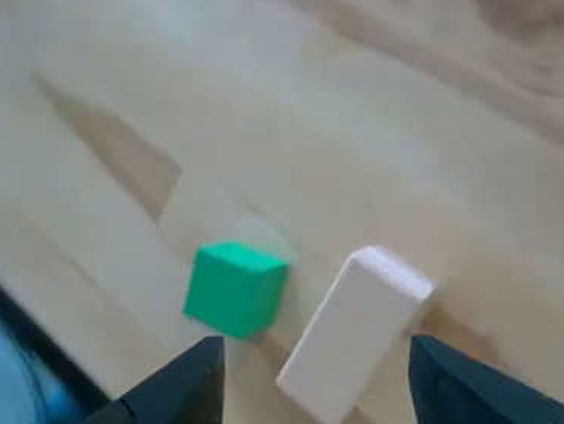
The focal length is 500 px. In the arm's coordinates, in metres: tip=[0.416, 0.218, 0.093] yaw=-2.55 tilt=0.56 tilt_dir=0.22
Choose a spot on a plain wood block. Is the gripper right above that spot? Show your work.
Plain wood block: pixel (379, 293)
Going straight down, the gripper lands at: (407, 299)
Error right in the image ≈ -0.009 m
Error up in the image ≈ 0.000 m
Image right, in the arm's axes = (cos(yaw), sin(yaw)) = (cos(-2.55), sin(-2.55)) = (-0.830, -0.558)
Image up, in the arm's axes = (-sin(yaw), cos(yaw)) = (0.558, -0.830)
Move = error right × image right + error up × image up = -0.009 × (-0.830, -0.558) + 0.000 × (0.558, -0.830) = (0.007, 0.005) m
Goal = tip + move = (0.416, 0.218) + (0.007, 0.005) = (0.423, 0.223) m
Distance to move = √(0.007² + 0.005²) = 0.009 m
Lined up (within 0.02 m)? 0.009 < 0.02, so yes
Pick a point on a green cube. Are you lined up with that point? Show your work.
Green cube: pixel (237, 274)
Going straight down, the gripper lands at: (407, 299)
Error right in the image ≈ -0.066 m
Error up in the image ≈ 0.002 m
Image right, in the arm's axes = (cos(yaw), sin(yaw)) = (cos(-2.55), sin(-2.55)) = (-0.830, -0.558)
Image up, in the arm's axes = (-sin(yaw), cos(yaw)) = (0.558, -0.830)
Move = error right × image right + error up × image up = -0.066 × (-0.830, -0.558) + 0.002 × (0.558, -0.830) = (0.056, 0.035) m
Goal = tip + move = (0.416, 0.218) + (0.056, 0.035) = (0.472, 0.253) m
Distance to move = √(0.056² + 0.035²) = 0.066 m
Lined up (within 0.02 m)? 0.066 ≥ 0.02, so no
